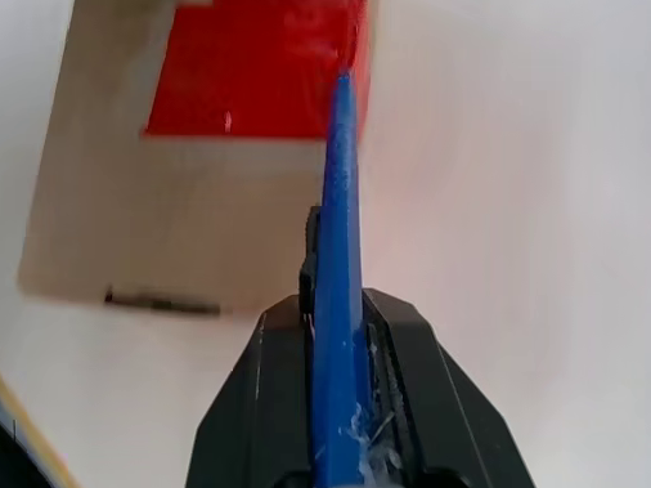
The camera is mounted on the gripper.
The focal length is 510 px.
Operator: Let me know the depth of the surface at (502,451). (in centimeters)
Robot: 6.1
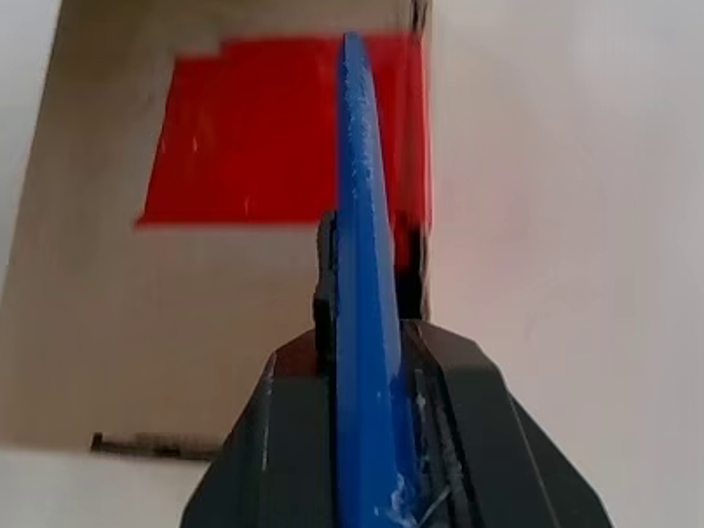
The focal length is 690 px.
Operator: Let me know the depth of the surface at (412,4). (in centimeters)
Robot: 13.9
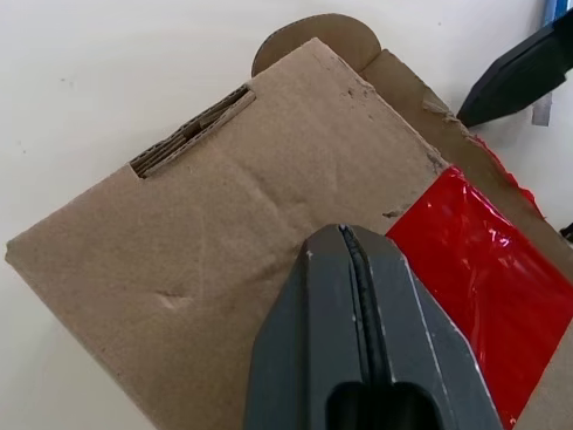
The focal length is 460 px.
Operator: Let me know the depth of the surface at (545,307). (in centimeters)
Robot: 10.9
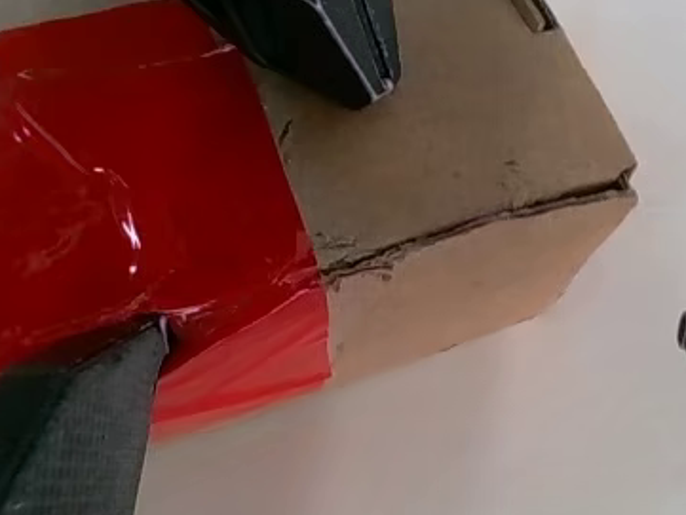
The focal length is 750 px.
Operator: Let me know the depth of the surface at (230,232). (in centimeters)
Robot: 10.4
